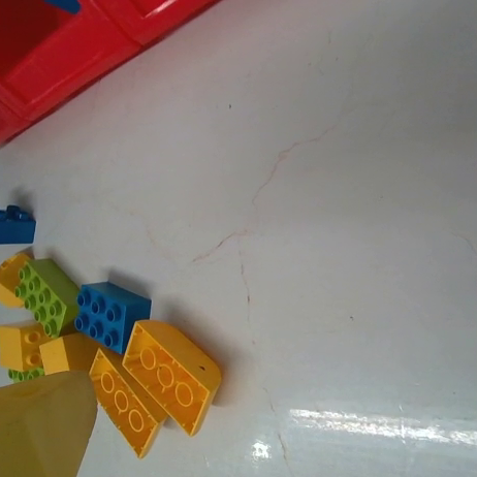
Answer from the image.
Which side of the image would the blue brick at pixel (x=109, y=310) move toward on its way to the small blue lego at pixel (x=10, y=226), the left or the right?
Answer: Left.
i'm wondering: would 0.1 metres forward leave the fingertips short of the blue brick at pixel (x=109, y=310)?
Answer: Yes.
Say whether the blue brick at pixel (x=109, y=310) appears up or down from the small blue lego at pixel (x=10, y=226) in the image.
Answer: Down.
